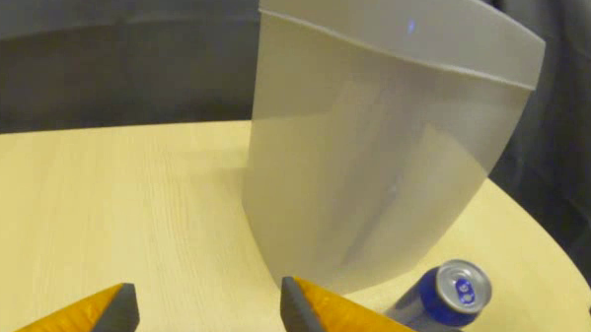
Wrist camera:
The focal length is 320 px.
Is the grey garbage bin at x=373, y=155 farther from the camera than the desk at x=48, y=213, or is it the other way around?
The desk
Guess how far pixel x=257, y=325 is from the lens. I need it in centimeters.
25.7 cm
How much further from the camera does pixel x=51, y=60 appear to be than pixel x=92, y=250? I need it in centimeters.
15.7 cm
